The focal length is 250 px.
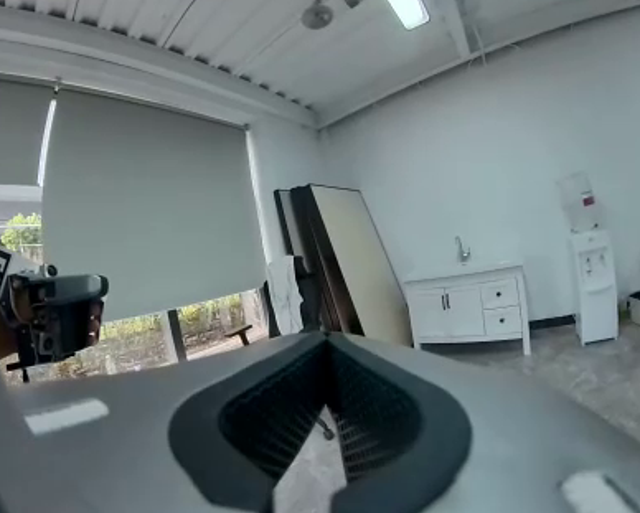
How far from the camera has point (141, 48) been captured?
1.283 m

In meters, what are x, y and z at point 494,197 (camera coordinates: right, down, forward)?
(1.696, -0.527, 2.050)

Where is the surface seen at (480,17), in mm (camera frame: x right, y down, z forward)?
(1503, -2162, 1380)

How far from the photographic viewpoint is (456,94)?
2049 millimetres

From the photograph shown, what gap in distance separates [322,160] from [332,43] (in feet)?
4.980

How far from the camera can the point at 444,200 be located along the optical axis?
2.357 metres

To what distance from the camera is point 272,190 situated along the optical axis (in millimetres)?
2412

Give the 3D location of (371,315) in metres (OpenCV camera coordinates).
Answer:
(0.465, 0.546, 2.239)

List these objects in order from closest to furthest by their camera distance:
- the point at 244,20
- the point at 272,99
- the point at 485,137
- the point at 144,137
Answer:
the point at 244,20, the point at 144,137, the point at 485,137, the point at 272,99

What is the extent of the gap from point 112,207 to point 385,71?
9.552 ft

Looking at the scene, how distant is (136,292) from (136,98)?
157.0 centimetres

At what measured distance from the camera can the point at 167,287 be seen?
1.768 m

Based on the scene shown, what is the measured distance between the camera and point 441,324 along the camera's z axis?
6.898 ft

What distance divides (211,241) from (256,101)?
1.498 metres

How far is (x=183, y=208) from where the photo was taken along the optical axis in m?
1.914

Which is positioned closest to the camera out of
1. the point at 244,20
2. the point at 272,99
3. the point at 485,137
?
the point at 244,20

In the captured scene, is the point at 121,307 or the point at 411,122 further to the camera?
the point at 411,122

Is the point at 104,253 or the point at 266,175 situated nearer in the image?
the point at 104,253

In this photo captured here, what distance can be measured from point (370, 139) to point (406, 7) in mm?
1722

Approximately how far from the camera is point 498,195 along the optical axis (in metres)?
2.016

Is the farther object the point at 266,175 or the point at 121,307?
the point at 266,175

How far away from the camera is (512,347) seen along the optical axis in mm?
1856

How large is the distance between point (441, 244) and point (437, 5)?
229.6 centimetres
